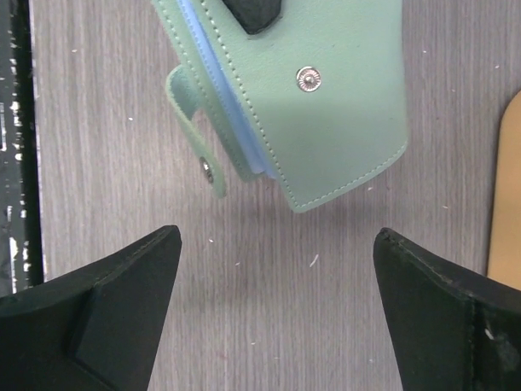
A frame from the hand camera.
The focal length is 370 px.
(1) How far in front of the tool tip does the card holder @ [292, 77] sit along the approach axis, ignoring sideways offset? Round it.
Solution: approx. 3 cm
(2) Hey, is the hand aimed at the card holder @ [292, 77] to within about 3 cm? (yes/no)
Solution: no
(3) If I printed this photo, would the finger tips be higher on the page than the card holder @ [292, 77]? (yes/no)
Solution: no
